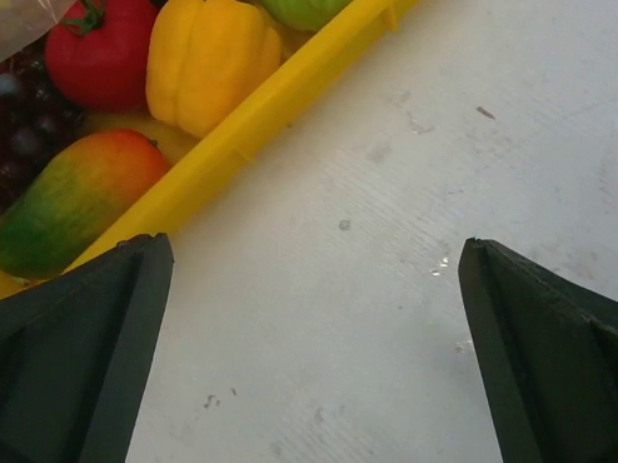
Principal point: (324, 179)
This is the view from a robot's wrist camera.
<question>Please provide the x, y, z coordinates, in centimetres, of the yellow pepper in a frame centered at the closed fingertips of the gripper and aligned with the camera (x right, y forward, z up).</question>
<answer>(-5.7, 15.4, 9.6)</answer>
